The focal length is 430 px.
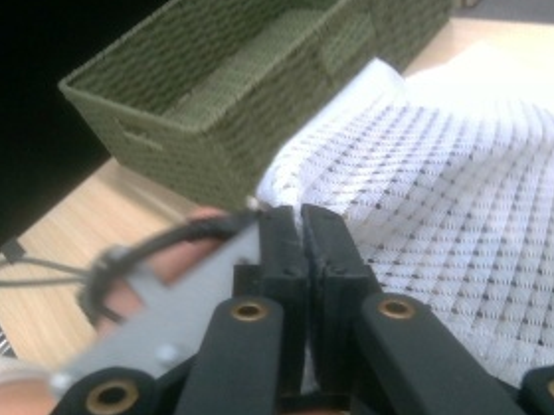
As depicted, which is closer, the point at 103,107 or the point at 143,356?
the point at 143,356

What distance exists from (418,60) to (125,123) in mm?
331

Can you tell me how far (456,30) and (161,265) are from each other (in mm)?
494

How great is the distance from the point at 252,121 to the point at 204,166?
5.5 centimetres

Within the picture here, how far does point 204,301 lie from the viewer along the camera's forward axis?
4.97 inches

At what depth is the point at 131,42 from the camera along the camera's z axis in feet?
1.670

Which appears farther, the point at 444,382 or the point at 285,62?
the point at 285,62

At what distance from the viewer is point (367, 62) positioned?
1.443 feet

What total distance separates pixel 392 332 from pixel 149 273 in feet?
0.359

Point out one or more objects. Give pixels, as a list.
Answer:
- white mesh bag (521,190)

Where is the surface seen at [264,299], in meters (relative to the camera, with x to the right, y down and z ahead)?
(-0.002, 0.016, 0.074)

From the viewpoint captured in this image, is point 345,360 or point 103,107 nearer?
point 345,360

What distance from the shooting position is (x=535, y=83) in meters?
0.412

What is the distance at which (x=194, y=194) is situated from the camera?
43.0 cm

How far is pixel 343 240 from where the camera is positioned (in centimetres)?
9.1

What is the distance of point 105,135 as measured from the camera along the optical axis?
1.622ft

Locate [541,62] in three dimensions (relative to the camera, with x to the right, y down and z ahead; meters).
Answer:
(0.257, -0.142, 0.431)

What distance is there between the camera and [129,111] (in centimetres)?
39.0
